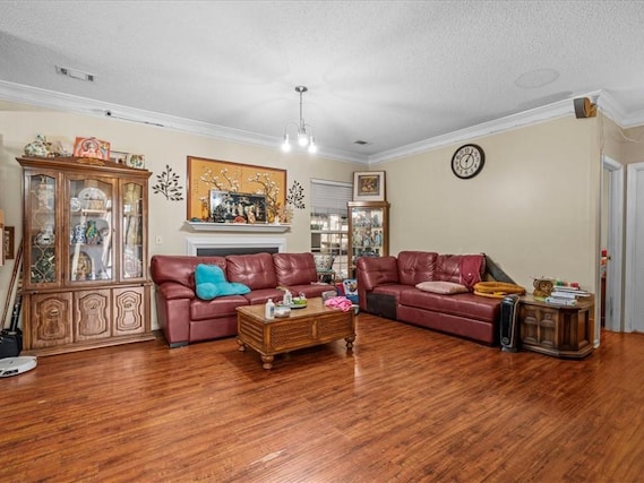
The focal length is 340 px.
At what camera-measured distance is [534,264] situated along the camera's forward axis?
411cm

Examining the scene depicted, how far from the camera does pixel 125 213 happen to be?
13.1ft

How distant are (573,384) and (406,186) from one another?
377 centimetres

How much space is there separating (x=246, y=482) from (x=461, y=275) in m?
3.70

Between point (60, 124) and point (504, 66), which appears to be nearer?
point (504, 66)

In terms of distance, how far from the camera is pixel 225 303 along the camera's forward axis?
3.92 metres

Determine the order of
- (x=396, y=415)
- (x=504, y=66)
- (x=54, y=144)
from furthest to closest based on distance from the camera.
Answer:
(x=54, y=144), (x=504, y=66), (x=396, y=415)

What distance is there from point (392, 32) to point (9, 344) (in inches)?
167

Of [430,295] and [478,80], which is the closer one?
[478,80]

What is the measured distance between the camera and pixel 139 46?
2792 mm

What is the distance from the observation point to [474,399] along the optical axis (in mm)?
2475

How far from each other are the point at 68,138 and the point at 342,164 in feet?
12.9

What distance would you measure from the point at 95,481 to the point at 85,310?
2.41 m

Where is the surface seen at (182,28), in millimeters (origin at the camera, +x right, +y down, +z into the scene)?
(-1007, -1544, 2540)

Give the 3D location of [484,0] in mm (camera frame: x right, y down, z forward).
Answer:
(1043, -1538, 2164)

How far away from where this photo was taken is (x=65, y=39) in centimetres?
274

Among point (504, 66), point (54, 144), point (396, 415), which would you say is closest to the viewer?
point (396, 415)

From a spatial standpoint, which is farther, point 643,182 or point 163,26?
point 643,182

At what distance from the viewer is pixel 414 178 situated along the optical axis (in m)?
5.65

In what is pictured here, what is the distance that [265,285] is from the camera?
473cm

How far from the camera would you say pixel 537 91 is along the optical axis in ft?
11.4

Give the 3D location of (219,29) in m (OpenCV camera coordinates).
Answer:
(-0.75, -1.54, 2.54)

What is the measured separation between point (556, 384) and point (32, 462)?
11.6 ft
